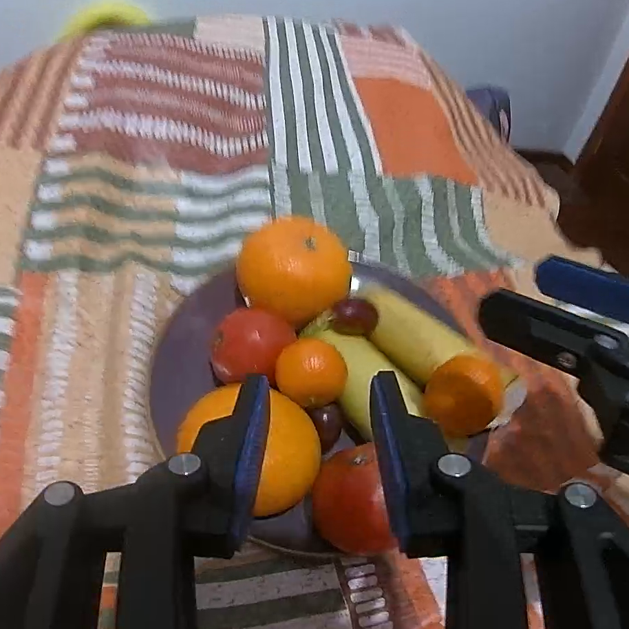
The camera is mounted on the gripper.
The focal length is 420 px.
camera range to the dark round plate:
20.7 centimetres.
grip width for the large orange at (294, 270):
6.3 centimetres.
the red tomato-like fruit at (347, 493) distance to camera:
14.9 centimetres.
